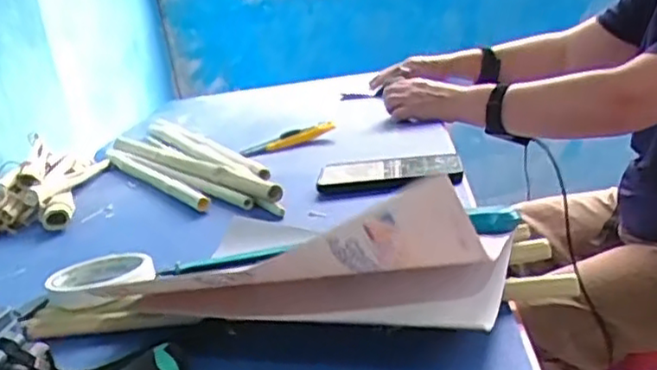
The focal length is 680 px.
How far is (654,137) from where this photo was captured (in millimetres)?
1076

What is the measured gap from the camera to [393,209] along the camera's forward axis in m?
0.41

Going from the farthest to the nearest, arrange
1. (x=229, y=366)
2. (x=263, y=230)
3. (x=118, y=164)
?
(x=118, y=164) → (x=263, y=230) → (x=229, y=366)

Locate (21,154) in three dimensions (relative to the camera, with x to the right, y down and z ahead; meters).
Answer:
(-0.439, -0.044, 0.966)

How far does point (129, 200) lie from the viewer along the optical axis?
84.9 cm

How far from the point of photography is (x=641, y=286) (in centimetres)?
101.7

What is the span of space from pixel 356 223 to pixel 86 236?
0.46 m

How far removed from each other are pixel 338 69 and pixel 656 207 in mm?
1402

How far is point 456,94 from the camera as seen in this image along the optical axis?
3.343ft

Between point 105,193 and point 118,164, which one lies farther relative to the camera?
point 118,164

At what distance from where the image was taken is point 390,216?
16.25 inches

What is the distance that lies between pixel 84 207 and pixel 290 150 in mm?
298

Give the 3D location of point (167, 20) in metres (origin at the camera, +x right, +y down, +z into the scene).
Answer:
(-0.542, -0.553, 2.272)

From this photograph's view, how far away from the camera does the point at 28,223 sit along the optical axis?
81.7cm

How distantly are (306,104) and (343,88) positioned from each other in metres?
0.08

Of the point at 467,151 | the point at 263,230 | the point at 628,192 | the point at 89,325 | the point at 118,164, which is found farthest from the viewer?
the point at 467,151

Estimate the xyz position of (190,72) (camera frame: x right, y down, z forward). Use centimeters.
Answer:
(-47.6, -39.0, 233.6)

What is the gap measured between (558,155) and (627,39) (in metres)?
0.92

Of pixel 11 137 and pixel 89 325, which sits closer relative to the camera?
pixel 89 325

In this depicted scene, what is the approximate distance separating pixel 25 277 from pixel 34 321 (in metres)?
0.15

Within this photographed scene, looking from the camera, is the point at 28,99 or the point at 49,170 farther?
the point at 28,99

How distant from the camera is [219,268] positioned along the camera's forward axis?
1.917 feet

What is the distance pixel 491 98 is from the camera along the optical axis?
1.02 metres
